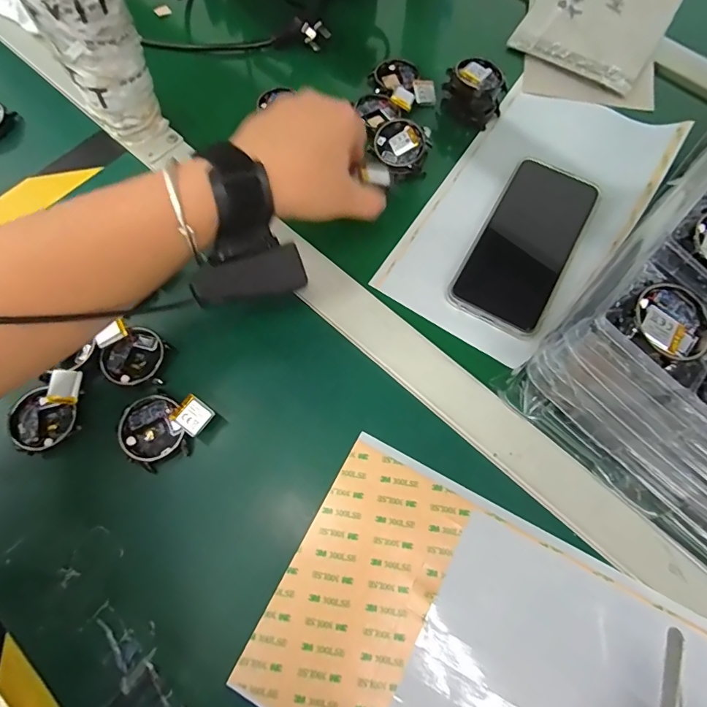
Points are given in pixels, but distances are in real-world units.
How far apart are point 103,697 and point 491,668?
24.7 centimetres

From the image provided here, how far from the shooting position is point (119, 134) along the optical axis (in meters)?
0.375

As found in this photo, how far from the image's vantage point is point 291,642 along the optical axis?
26.3cm

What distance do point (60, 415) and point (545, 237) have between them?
1.323 feet

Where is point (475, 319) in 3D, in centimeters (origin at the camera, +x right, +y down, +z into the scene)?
(9.8, -2.7, 34.6)

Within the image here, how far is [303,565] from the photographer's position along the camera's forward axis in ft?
0.915

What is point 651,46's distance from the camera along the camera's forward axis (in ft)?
1.481

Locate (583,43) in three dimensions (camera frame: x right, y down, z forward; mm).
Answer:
(239, -323, 450)

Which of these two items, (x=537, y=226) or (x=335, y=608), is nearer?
(x=335, y=608)

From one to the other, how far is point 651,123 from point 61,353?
20.67 inches

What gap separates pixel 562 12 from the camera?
18.18 inches

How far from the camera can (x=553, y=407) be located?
29.3cm

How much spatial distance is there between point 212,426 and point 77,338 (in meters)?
0.108

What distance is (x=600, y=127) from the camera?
41.7cm

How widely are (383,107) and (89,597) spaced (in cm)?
46.2

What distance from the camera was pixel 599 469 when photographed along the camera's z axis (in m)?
0.289

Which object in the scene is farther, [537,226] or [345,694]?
[537,226]

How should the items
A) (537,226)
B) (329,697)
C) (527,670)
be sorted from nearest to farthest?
(329,697) → (527,670) → (537,226)

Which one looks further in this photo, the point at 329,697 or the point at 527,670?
the point at 527,670

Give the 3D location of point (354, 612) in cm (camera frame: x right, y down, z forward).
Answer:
(0.1, 16.2, 27.0)

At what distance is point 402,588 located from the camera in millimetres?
275

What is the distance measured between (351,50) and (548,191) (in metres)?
0.390

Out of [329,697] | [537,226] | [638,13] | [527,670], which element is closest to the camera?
[329,697]
